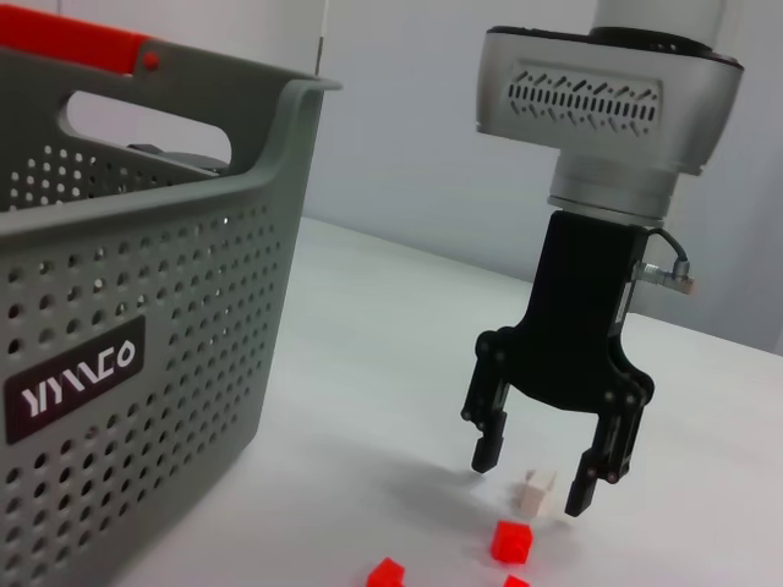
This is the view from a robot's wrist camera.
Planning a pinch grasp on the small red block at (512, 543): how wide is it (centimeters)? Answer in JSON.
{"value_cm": 1.7}

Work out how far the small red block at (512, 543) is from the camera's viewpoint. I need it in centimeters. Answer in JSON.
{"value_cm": 35.0}

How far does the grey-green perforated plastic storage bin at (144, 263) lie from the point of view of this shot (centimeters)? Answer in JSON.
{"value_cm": 24.0}

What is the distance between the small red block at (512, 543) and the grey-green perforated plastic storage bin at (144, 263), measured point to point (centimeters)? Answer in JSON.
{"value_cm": 21.5}

